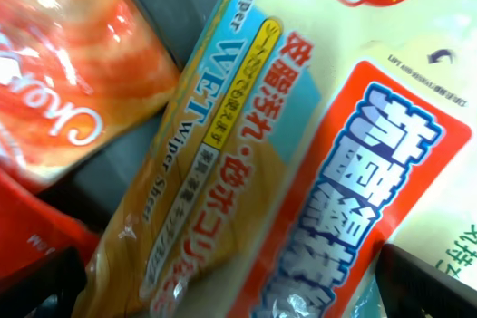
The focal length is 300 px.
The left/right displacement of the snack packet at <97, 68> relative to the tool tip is 4 cm to the left.
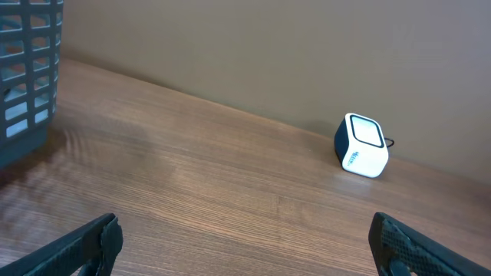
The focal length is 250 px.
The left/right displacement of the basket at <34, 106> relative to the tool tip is 24 cm to the left.
